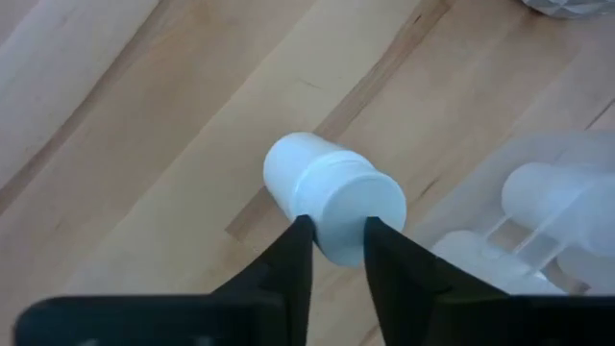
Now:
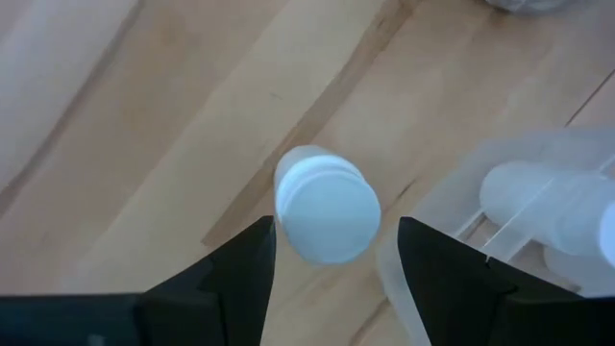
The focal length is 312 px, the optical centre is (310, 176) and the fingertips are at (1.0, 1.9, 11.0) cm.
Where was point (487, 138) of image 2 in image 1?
[510, 141]
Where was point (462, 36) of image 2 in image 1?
[495, 36]
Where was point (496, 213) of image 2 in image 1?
[520, 215]
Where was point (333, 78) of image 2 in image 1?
[368, 71]
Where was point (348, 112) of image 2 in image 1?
[378, 108]
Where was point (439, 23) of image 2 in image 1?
[474, 22]
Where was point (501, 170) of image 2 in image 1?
[523, 173]
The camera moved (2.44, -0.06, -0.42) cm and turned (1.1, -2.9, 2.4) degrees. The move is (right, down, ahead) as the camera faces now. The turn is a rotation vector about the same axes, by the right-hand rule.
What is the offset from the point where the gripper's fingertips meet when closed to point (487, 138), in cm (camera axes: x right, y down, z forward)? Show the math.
Same point in image 1: (510, 141)
Lens distortion: small
With the camera's turn undone = (510, 141) rotated by (-1.1, 2.9, -2.4) degrees = (531, 137)
Shift in x = 531 − 487 = 44 px
Pixels from centre = 531 − 310 = 221 px
Depth = (focal length × move right − pixels from centre × move ahead) ÷ shift = (312 × 2.44 − 221 × (-0.42)) ÷ 44 = (761.28 − (-92.82)) ÷ 44 = 854.1 ÷ 44 = 19.4 cm
Right of the camera = (x − centre x) × depth ÷ focal length = (487 − 310) × 19.4 ÷ 312 = 11.0 cm
Down from the camera = (y − centre y) × depth ÷ focal length = (138 − 176) × 19.4 ÷ 312 = -2.4 cm
From the fingertips = (right, down, depth) − fingertips = (11.0, -2.4, 19.4) − (1.0, 1.9, 11.0) = (10.0, -4.3, 8.4) cm
Would the fingertips close on that exact spot? no
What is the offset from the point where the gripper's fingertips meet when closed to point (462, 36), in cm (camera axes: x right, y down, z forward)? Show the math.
Same point in image 1: (495, 36)
Lens distortion: small
With the camera's turn undone = (495, 36) rotated by (-1.1, 2.9, -2.4) degrees = (509, 31)
Shift in x = 509 − 462 = 47 px
Pixels from centre = 509 − 310 = 199 px
Depth = (focal length × move right − pixels from centre × move ahead) ÷ shift = (312 × 2.44 − 199 × (-0.42)) ÷ 47 = (761.28 − (-83.58)) ÷ 47 = 844.86 ÷ 47 = 18.0 cm
Right of the camera ≈ 8.9 cm
Down from the camera ≈ -8.2 cm
From the fingertips = (right, down, depth) − fingertips = (8.9, -8.2, 18.0) − (1.0, 1.9, 11.0) = (7.9, -10.1, 7.0) cm
Would the fingertips close on that exact spot? no
